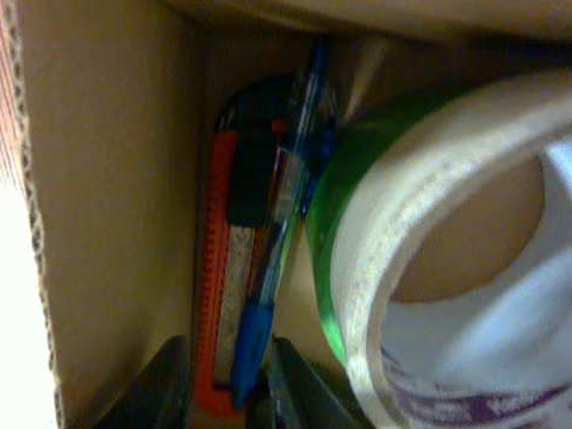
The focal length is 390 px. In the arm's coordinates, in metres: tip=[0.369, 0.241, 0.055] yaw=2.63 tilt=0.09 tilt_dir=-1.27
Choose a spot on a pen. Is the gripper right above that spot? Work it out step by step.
Pen: at (290, 171)
Going straight down, the gripper lands at: (239, 254)
Error right in the image ≈ 0.017 m
Error up in the image ≈ 0.033 m
Image right, in the arm's axes = (cos(yaw), sin(yaw)) = (cos(2.63), sin(2.63)) = (-0.872, 0.490)
Image up, in the arm's axes = (-sin(yaw), cos(yaw)) = (-0.490, -0.872)
Move = error right × image right + error up × image up = 0.017 × (-0.872, 0.490) + 0.033 × (-0.490, -0.872) = (-0.031, -0.020) m
New position = tip + move = (0.369, 0.241) + (-0.031, -0.020) = (0.338, 0.221) m
Length of the move = √((-0.031)² + (-0.020)²) = 0.037 m
Lined up (within 0.02 m)? 0.037 ≥ 0.02, so no
